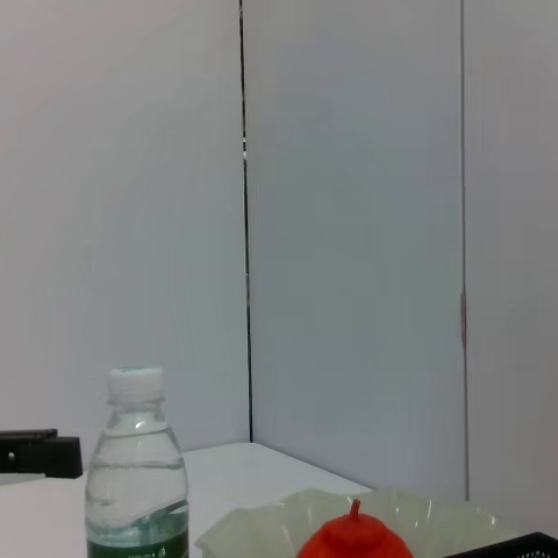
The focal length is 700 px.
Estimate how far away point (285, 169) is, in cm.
85.8
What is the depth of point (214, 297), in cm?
92.0
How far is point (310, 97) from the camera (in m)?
0.81
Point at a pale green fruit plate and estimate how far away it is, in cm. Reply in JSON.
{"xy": [435, 529], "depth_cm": 52.4}
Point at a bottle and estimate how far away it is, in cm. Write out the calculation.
Pixel: (137, 483)
Opposite edges: (92, 462), (183, 462)
Size in the image = 183 - 92 = 91 px
Physical size: about 5.2 cm
Depth = focal length * physical size / size in the image = 700 * 5.2 / 91 = 40.0 cm
